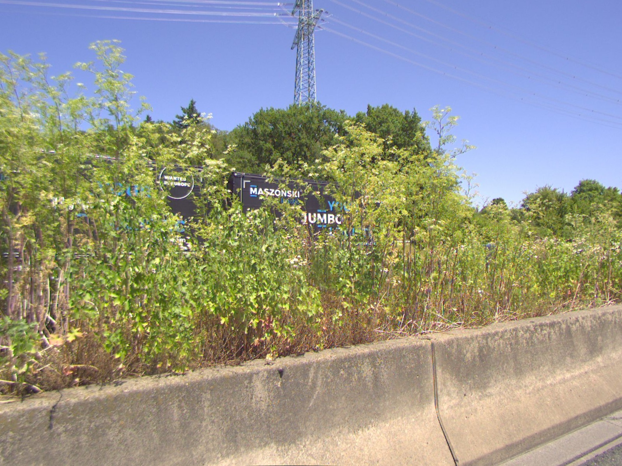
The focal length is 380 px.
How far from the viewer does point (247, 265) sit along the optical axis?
7.50 feet

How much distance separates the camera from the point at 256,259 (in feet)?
7.60

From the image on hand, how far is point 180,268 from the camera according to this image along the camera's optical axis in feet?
8.24

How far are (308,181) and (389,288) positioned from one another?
4.51ft

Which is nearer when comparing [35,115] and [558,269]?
[35,115]

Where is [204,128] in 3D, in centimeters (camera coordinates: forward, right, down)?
(260, -73, -69)

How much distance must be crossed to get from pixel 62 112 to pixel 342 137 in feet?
5.88

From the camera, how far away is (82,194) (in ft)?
8.11

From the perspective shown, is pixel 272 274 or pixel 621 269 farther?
pixel 621 269

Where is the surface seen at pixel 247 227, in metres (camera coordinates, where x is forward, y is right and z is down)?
(2.42, -0.41, -0.03)

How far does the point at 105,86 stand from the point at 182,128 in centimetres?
62

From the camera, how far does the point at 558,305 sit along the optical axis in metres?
4.43

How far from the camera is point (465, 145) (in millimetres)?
3284

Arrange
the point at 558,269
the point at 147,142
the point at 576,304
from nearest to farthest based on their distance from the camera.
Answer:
1. the point at 147,142
2. the point at 576,304
3. the point at 558,269

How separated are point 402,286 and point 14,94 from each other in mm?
3068

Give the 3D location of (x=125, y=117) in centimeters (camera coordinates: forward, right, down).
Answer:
(214, -105, -63)

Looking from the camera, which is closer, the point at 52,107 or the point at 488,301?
the point at 52,107

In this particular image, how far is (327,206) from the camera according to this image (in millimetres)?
3088

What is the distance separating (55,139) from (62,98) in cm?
42

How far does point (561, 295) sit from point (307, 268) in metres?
3.52

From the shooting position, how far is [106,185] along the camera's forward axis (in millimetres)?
2167

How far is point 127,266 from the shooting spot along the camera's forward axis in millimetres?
2054

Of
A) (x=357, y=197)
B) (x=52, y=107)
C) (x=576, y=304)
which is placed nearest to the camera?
(x=52, y=107)
